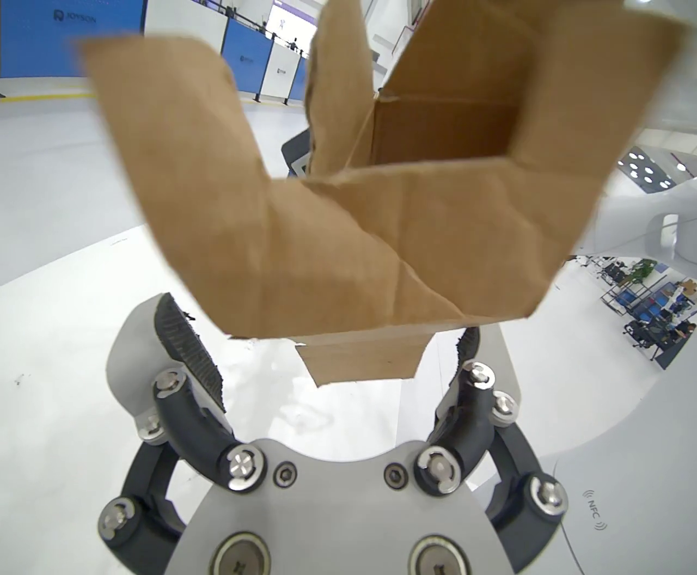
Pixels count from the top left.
From where this photo was taken, how far away is the spot at column 604, row 293?
(a) 16.1 ft (b) 24.5 ft
(a)
distance camera the spot at column 88, row 176
(a) 1.7 ft (b) 2.9 ft (c) 4.9 ft
(c)
Say the depth of the spot at column 621, row 352.
(a) 12.4 ft (b) 19.4 ft (c) 5.1 ft (d) 7.9 ft
(a)
